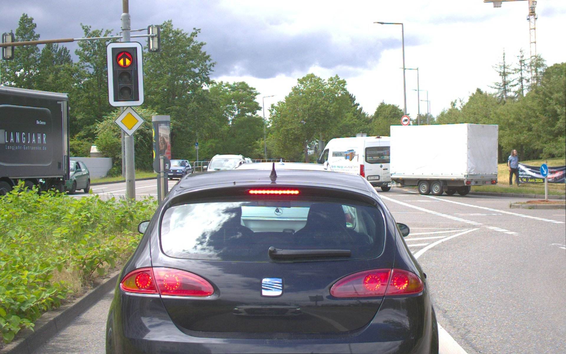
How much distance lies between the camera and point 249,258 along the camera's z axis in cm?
531

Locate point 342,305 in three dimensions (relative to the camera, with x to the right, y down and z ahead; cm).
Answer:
(29, 63, 482)

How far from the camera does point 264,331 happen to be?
475 centimetres

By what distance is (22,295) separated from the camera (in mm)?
8285

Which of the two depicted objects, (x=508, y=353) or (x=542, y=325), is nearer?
(x=508, y=353)

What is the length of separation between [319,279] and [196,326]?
630 millimetres

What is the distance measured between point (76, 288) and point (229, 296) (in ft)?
14.9

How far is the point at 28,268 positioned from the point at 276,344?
496 centimetres

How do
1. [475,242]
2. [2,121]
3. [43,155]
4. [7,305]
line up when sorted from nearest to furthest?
[7,305] → [475,242] → [2,121] → [43,155]

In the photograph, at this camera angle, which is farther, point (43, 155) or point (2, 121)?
point (43, 155)

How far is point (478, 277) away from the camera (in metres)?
13.3

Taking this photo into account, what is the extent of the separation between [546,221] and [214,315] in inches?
824

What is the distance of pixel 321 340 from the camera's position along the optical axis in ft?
15.9

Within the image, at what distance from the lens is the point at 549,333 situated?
9.08 m

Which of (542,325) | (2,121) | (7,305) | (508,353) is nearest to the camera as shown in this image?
(7,305)

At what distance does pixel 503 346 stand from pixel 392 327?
382 cm

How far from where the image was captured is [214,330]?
16.1ft

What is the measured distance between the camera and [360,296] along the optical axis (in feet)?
16.1

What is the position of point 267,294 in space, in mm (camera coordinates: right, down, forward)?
(-64, 569, 4778)

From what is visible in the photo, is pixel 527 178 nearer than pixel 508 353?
No

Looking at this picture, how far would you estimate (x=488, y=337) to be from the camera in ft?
28.9

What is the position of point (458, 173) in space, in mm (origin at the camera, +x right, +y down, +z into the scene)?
(7401, 11, 42203)

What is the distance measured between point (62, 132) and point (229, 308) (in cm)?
2447
